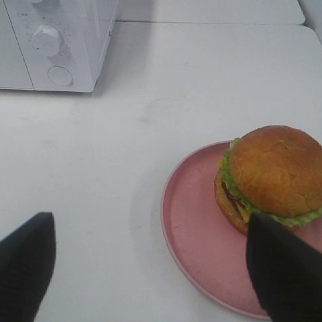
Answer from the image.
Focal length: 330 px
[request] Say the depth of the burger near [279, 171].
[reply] 31.0 cm
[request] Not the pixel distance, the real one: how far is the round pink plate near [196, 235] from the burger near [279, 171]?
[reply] 11.8 cm
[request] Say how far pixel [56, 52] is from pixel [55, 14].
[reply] 4.8 cm
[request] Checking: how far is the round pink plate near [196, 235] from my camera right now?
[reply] 37.3 cm
